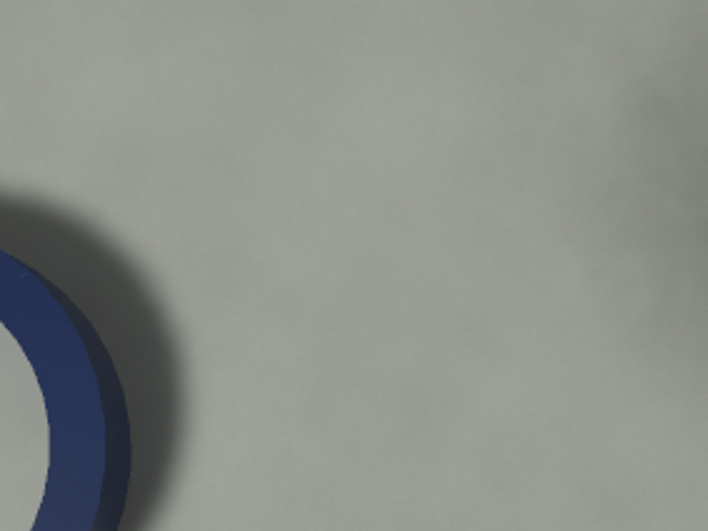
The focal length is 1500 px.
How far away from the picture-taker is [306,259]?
1.092 feet

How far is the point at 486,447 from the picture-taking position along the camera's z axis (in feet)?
1.06

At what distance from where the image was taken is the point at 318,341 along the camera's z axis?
12.98 inches

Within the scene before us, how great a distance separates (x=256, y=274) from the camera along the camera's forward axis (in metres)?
0.33

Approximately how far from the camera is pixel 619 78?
0.34m

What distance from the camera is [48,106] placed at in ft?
1.13

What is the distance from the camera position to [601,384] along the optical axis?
12.74 inches

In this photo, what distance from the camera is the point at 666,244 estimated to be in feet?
1.07

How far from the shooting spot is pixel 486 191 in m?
0.33
